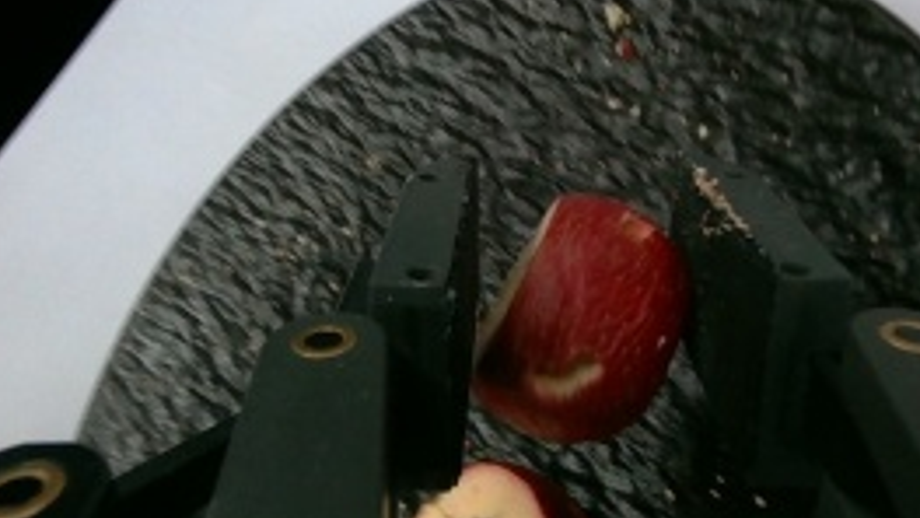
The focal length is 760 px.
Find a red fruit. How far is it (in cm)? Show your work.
Location: (578, 334)
Edge pixels: (532, 435), (641, 215)
Span in the image = sqrt((641 - 532)**2 + (435 - 215)**2) = 246 px
True span ~ 2.8 cm
Depth = focal length * true span / span in the image = 760 * 2.8 / 246 = 8.7 cm
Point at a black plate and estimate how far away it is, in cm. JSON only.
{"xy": [620, 54], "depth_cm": 16.2}
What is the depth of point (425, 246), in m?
0.08
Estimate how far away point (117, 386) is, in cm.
19.5
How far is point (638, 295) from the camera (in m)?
0.09
